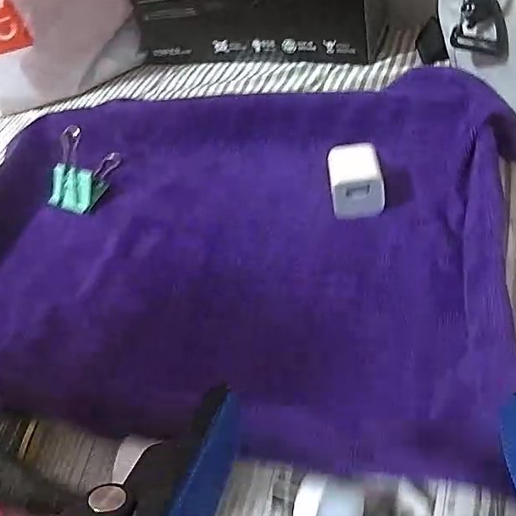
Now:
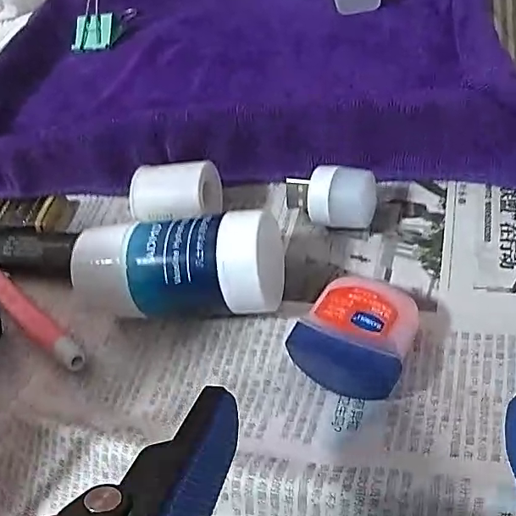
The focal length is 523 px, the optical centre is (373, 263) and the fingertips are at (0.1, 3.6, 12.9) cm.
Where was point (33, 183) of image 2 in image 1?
[13, 403]
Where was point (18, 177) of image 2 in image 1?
out of view
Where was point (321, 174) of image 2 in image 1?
[309, 492]
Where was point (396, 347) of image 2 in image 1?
out of view
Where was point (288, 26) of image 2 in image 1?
[278, 231]
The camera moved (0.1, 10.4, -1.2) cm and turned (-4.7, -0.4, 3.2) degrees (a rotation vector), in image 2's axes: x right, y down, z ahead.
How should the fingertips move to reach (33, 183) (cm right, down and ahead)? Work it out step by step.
Same point in image 1: (13, 403)
Lens distortion: too large to triangulate
Depth by eye ≈ 22.9 cm
Right of the camera ≈ -17.8 cm
Down from the camera ≈ -4.2 cm
Offset = (right, down, depth) - fingertips = (-17.8, -4.2, 22.9) - (0.1, 3.6, 12.9) = (-17.9, -7.8, 10.0) cm
Is that point where the fingertips would close? no
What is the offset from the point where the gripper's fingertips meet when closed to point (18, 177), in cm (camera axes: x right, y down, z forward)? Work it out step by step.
Same point in image 1: out of view, so can't triangulate
Depth by eye ≈ 22.8 cm
Right of the camera ≈ -18.8 cm
Down from the camera ≈ -4.6 cm
Offset = (right, down, depth) - fingertips = (-18.8, -4.6, 22.8) - (0.1, 3.6, 12.9) = (-18.9, -8.2, 9.9) cm
Is that point where the fingertips would close? no
